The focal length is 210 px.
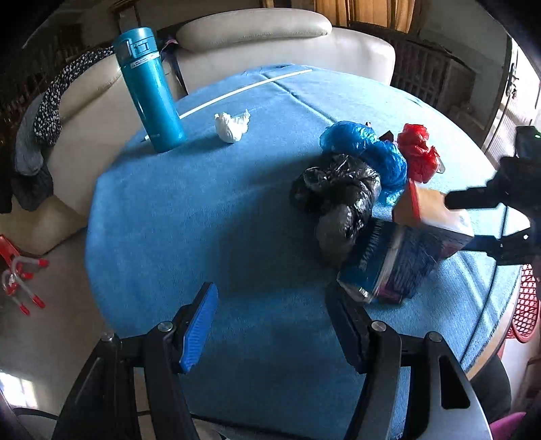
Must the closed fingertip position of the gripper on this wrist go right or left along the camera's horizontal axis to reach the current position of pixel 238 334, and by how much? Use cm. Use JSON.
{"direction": "left", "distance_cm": 2.7}

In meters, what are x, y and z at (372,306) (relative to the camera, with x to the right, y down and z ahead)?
(0.096, 0.069, 0.170)

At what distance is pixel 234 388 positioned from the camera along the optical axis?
14.1cm

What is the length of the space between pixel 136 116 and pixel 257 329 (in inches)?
31.70

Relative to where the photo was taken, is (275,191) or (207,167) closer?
(275,191)

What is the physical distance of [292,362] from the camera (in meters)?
0.152

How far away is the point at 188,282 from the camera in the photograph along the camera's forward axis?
0.197m

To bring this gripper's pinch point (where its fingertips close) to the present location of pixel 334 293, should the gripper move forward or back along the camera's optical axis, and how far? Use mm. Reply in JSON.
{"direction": "back", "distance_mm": 34}

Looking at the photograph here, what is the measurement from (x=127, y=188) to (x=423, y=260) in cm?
41.0

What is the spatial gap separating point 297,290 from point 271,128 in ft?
0.928

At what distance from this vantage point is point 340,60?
57.1 cm

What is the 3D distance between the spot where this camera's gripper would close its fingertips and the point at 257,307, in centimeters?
6.1

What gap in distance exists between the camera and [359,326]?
72 millimetres

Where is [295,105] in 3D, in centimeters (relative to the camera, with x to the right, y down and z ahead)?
(5.6, -27.9, 39.1)

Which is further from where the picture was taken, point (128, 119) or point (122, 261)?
point (128, 119)

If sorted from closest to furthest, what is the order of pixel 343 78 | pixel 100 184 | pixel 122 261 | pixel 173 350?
pixel 173 350 → pixel 122 261 → pixel 100 184 → pixel 343 78

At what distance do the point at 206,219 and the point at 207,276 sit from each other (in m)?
0.072

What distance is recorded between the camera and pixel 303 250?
8.20 inches

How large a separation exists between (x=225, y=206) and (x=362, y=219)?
0.520ft

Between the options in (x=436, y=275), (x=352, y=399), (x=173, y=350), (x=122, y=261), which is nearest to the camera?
(x=173, y=350)

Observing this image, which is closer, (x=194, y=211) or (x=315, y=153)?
(x=194, y=211)

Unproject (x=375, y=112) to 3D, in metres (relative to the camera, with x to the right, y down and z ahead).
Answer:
(0.242, -0.277, 0.374)

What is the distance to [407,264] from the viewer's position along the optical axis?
143mm

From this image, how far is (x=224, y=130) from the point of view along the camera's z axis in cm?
29.7

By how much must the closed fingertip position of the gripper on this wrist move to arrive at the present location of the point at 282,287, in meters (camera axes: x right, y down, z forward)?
(0.012, 0.016, 0.059)

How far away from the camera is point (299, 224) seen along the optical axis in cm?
22.6

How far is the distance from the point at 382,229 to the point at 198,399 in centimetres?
21.9
